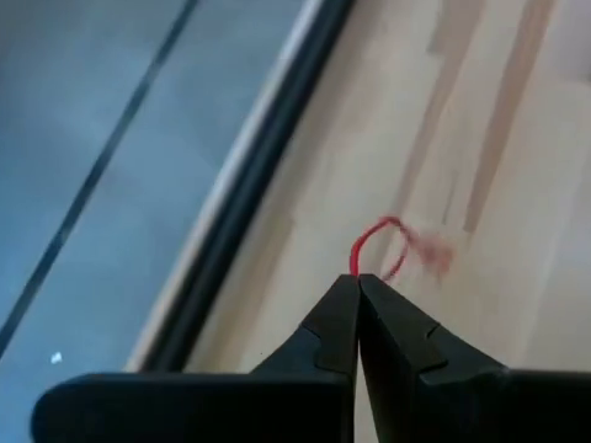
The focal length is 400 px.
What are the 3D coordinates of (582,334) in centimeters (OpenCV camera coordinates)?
(14.1, 5.5, 18.4)

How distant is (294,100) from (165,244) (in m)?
1.224

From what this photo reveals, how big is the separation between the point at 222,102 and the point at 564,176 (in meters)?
1.433

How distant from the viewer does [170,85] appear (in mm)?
1639

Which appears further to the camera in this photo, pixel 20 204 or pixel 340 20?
pixel 20 204

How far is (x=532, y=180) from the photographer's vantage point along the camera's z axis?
0.216 m

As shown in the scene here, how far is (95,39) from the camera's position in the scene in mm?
1862

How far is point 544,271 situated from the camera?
19.9cm

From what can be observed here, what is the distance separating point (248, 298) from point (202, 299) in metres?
0.029

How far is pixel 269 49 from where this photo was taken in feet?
4.926

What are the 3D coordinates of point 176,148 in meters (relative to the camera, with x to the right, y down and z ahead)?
(-0.441, -0.274, 1.527)

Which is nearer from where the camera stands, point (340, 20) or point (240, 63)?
point (340, 20)

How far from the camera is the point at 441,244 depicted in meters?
0.224

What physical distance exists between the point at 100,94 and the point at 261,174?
1.724 meters

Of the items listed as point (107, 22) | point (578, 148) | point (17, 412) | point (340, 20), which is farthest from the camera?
point (107, 22)

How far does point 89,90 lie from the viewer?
5.780ft

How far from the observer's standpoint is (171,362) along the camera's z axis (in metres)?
0.253

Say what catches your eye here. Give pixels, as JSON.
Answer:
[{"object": "red rubber band", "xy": [373, 241]}]
